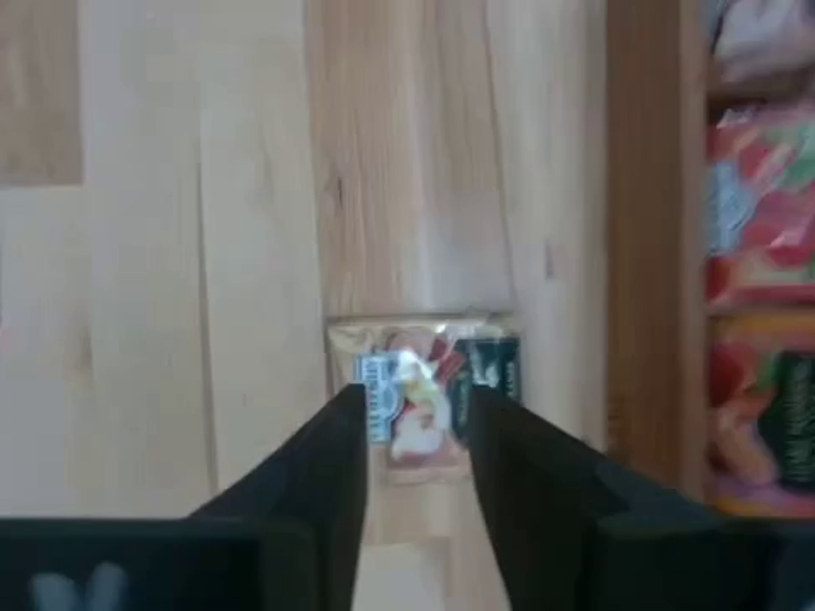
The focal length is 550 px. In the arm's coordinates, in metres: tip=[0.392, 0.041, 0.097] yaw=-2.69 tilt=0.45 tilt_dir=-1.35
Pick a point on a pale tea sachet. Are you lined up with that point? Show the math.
Pale tea sachet: pixel (425, 367)
Where the gripper would land: (362, 379)
Error right in the image ≈ 0.025 m
Error up in the image ≈ 0.005 m
Image right, in the arm's axes = (cos(yaw), sin(yaw)) = (cos(-2.69), sin(-2.69)) = (-0.900, -0.436)
Image up, in the arm's axes = (-sin(yaw), cos(yaw)) = (0.436, -0.900)
Move = error right × image right + error up × image up = 0.025 × (-0.900, -0.436) + 0.005 × (0.436, -0.900) = (-0.020, -0.015) m
Goal = tip + move = (0.392, 0.041) + (-0.020, -0.015) = (0.372, 0.026) m
Distance to move = √((-0.020)² + (-0.015)²) = 0.025 m
Lined up (within 0.02 m)? 0.025 ≥ 0.02, so no
